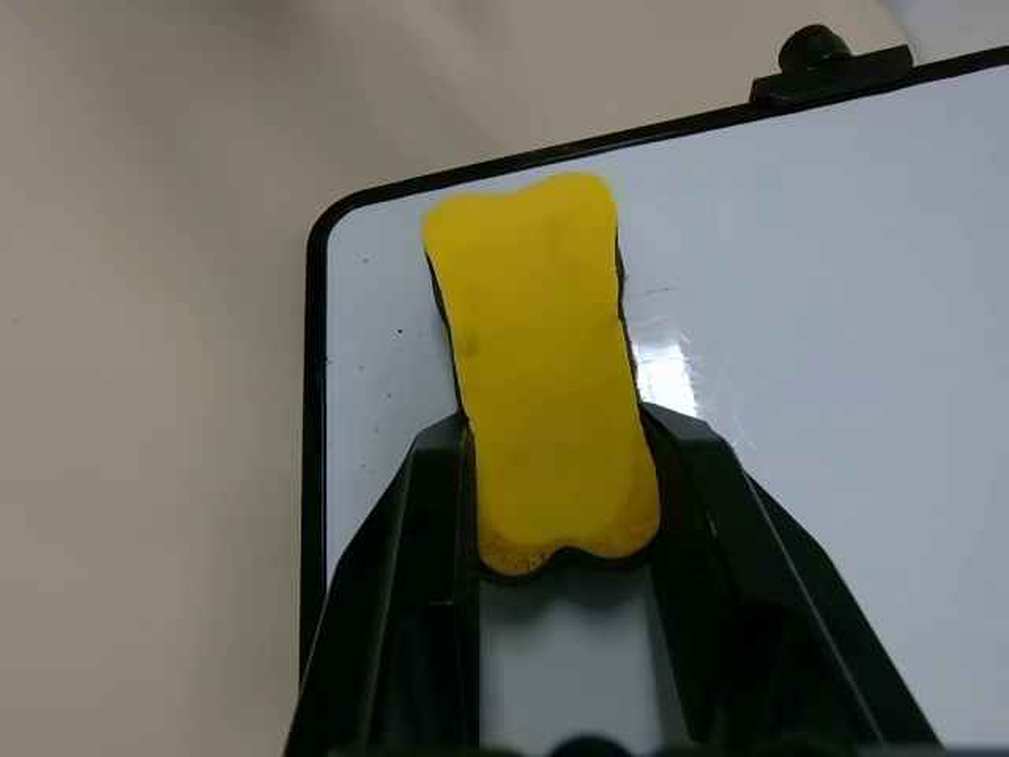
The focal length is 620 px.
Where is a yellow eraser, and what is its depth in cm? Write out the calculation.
Location: (524, 261)
Endpoints: (459, 389), (630, 358)
Size in pixels = sqrt((630 - 459)^2 + (389 - 358)^2) = 174 px
Physical size ≈ 2.6 cm
Distance from the camera = focal length * physical size / size in pixels = 620 * 2.6 / 174 = 9.3 cm
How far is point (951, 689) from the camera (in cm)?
8.3
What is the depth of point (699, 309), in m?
0.11
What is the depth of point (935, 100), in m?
0.12
